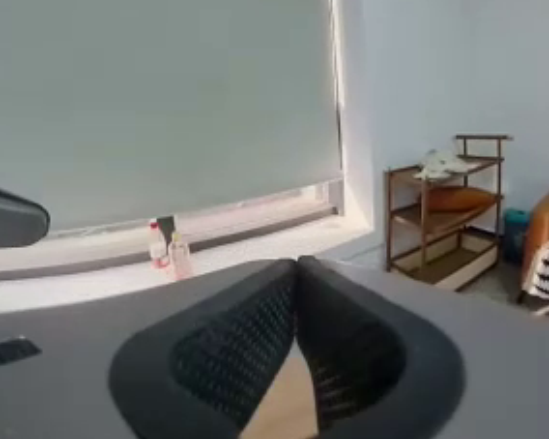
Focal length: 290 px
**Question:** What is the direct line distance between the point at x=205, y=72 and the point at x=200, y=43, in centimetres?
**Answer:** About 14.0 cm, straight-line.

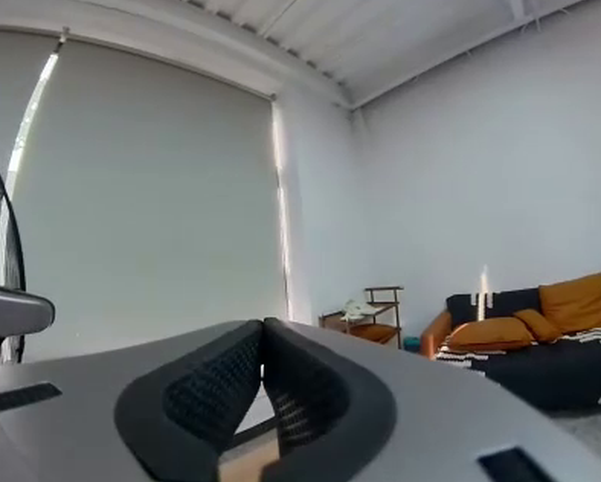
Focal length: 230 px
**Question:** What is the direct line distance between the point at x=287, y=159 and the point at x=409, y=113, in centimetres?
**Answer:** About 160.8 cm, straight-line.

